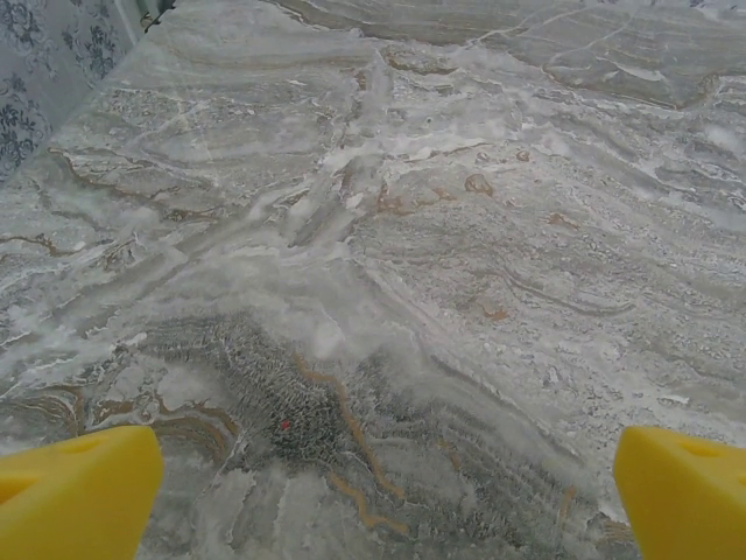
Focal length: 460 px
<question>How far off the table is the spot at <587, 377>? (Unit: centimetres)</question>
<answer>0.0 centimetres</answer>
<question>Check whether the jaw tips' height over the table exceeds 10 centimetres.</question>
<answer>Nope</answer>
